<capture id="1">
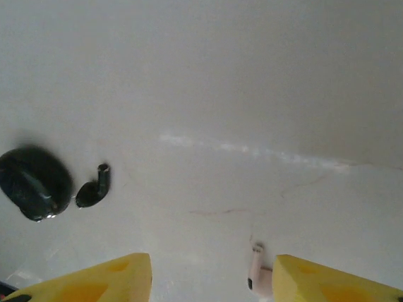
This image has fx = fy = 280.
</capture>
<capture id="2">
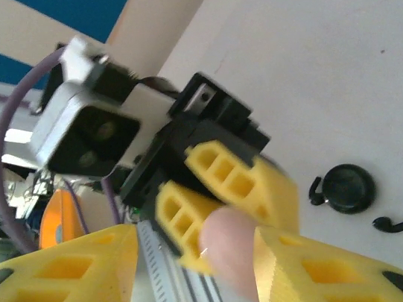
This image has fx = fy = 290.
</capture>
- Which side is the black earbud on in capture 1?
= left
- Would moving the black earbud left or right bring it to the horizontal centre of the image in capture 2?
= left
